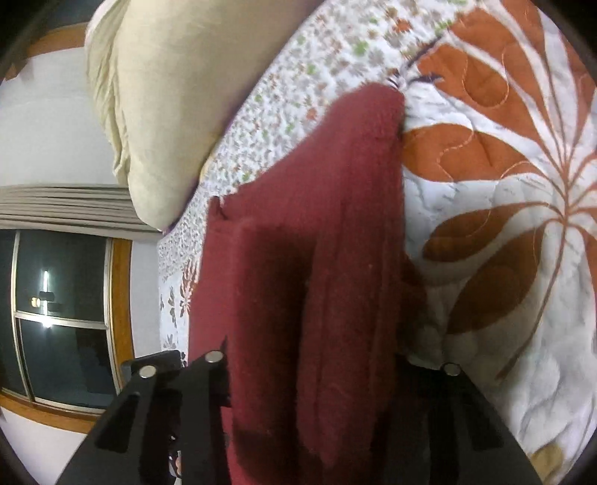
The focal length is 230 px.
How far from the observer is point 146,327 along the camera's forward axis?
116.6 centimetres

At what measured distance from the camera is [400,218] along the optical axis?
6.9cm

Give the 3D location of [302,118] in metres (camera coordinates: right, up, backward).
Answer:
(0.004, 0.096, -0.142)

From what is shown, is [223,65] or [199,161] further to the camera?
[199,161]

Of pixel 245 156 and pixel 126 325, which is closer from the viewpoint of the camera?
pixel 245 156

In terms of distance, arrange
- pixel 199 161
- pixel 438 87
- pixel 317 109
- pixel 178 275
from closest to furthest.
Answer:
1. pixel 438 87
2. pixel 317 109
3. pixel 199 161
4. pixel 178 275

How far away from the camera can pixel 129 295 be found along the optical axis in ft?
3.751

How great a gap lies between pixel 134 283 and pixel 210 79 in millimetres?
1383

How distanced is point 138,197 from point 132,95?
0.408m

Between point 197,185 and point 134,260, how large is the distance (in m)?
1.080

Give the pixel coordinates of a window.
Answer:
[64, 317]

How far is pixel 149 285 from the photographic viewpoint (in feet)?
4.013

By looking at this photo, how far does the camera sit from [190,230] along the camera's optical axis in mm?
491

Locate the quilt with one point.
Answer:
(504, 231)

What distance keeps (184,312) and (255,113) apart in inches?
18.40

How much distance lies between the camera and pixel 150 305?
1.206 meters

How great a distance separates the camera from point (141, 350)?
1.116m

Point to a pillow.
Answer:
(156, 111)

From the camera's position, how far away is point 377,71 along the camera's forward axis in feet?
0.260

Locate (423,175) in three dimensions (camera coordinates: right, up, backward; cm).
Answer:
(4.3, 2.7, -6.5)
